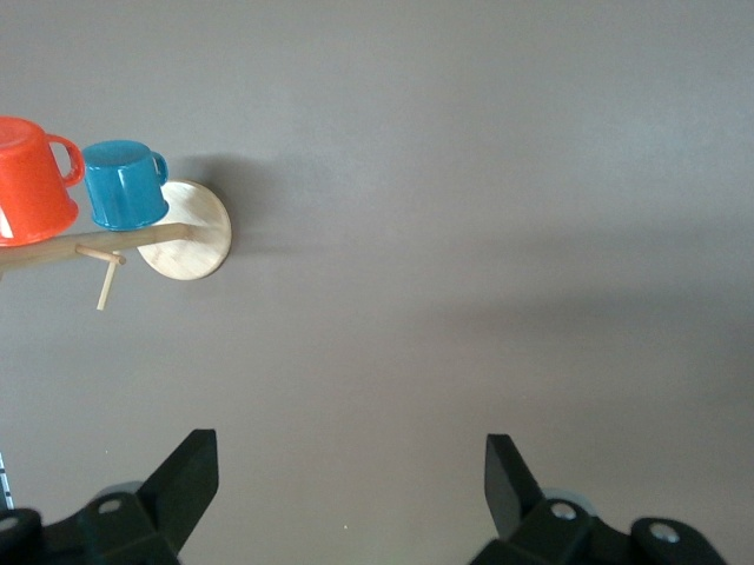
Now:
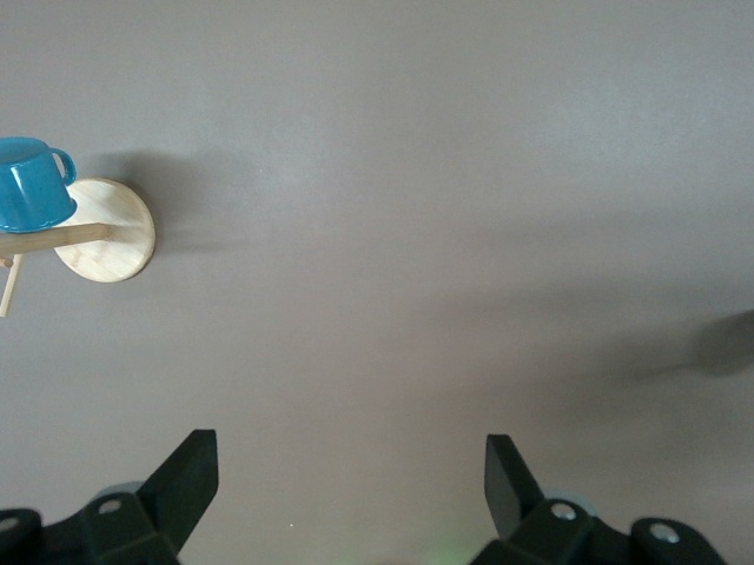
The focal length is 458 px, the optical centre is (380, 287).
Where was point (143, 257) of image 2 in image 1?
[219, 257]
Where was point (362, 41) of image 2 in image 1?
[444, 53]
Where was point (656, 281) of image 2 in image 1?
[734, 302]
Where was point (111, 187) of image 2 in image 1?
[193, 189]
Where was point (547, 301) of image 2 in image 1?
[617, 317]
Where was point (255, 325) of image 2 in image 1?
[322, 327]
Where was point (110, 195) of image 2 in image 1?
[192, 197]
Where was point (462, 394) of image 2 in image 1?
[524, 407]
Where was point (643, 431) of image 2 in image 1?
[712, 455]
